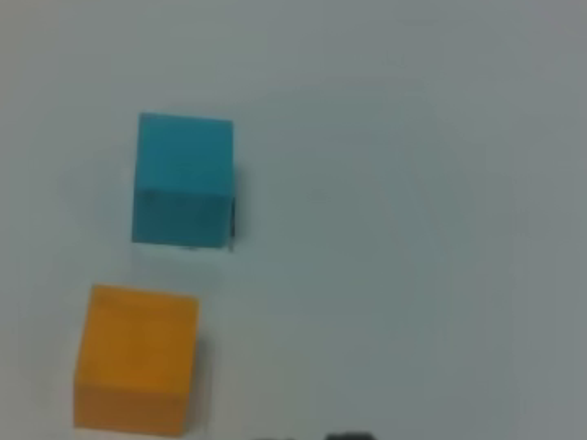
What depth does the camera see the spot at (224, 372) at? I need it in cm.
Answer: 39.1 cm
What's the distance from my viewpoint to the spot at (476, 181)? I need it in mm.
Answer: 473 mm
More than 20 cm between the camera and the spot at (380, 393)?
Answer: yes
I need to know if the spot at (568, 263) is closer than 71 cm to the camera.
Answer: yes
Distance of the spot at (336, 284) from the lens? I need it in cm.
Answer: 42.6 cm
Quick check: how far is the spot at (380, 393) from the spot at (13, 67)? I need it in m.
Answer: 0.234 m
